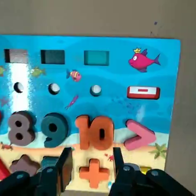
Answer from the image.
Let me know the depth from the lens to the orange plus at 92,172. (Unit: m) 0.181 metres.
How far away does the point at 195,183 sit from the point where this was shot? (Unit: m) 0.182 metres.
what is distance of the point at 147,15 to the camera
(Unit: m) 0.149 metres.
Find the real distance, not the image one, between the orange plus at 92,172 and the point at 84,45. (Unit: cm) 14.0 centimetres.
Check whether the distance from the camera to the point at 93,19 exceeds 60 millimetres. Yes.
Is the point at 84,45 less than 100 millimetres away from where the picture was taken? No.
